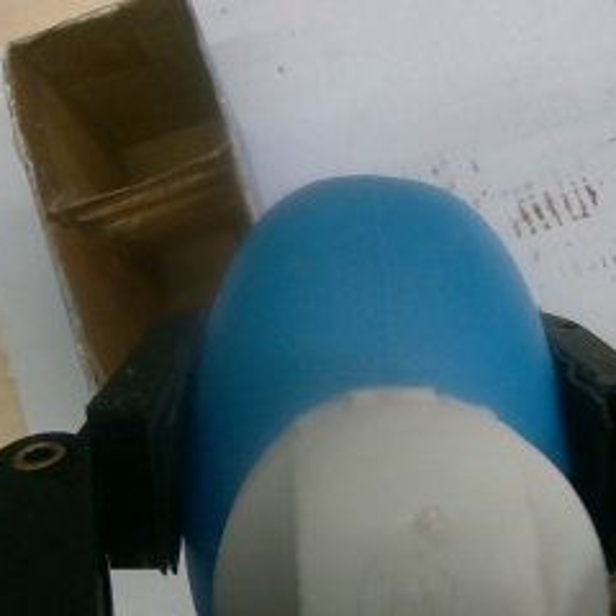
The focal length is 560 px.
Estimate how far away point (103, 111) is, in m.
0.381
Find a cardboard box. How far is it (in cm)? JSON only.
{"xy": [127, 150], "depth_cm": 44.5}
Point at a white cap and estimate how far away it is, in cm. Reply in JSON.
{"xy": [409, 514], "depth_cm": 5.4}
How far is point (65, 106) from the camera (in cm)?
34.7
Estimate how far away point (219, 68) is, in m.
0.453
